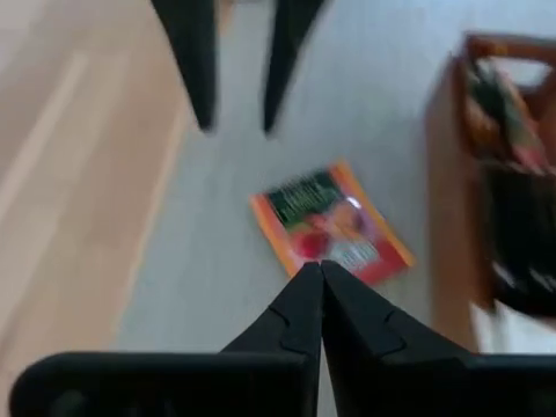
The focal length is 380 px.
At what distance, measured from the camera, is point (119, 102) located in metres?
0.27

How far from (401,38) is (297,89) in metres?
0.11

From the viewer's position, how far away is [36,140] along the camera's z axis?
249 mm

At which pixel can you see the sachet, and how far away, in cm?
[333, 222], 21.7 cm

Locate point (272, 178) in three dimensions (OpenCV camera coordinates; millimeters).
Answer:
(-3, -18, 234)

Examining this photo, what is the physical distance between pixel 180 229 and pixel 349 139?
0.406 feet

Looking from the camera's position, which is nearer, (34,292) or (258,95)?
(34,292)

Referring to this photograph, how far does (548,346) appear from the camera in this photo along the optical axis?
5.04 inches

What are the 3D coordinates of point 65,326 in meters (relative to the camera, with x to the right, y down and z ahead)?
(-0.105, 0.058, 0.187)

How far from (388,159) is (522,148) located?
8.0 centimetres

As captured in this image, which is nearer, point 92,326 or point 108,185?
point 92,326

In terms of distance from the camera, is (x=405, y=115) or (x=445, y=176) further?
(x=405, y=115)

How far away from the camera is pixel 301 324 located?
0.07 metres

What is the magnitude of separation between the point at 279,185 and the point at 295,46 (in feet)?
0.32

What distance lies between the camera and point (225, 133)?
25.3cm

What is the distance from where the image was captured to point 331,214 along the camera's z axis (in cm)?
22.0

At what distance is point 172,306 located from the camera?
19.2cm

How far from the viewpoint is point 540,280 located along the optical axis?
0.14 meters
